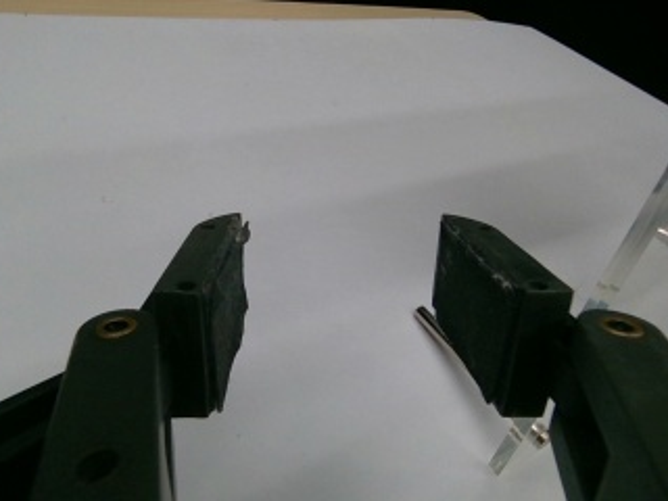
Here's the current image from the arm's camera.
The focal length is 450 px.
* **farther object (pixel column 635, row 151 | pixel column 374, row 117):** pixel column 635, row 151
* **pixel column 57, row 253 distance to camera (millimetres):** 177
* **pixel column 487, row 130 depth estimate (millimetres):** 357
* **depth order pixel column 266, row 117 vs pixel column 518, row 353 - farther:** pixel column 266, row 117
